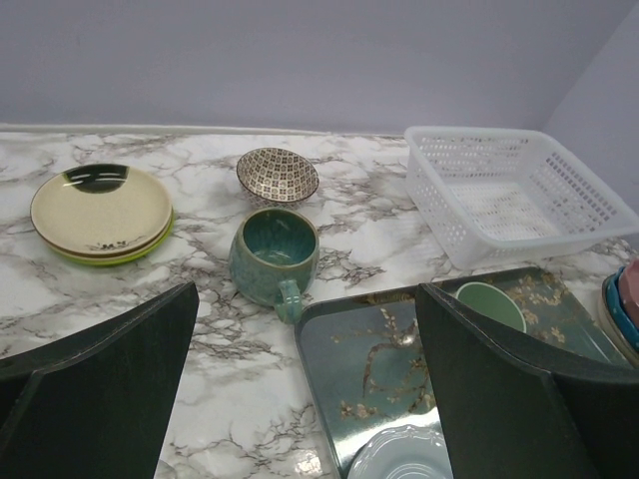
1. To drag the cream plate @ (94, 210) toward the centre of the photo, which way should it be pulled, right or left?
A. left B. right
B. right
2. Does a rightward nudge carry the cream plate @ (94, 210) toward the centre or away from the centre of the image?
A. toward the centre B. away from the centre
A. toward the centre
